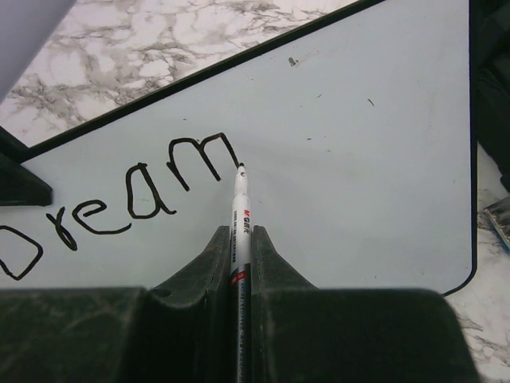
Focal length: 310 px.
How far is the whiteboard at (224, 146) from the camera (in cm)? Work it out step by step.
True span ≈ 29.6 cm
Edge pixels: (59, 146), (469, 146)
Span in the image = 469 - 59 = 410 px
Depth = focal length * true span / span in the image = 310 * 29.6 / 410 = 22.4 cm
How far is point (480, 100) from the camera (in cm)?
34.8
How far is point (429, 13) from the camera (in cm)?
19.7
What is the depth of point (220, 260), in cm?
10.4
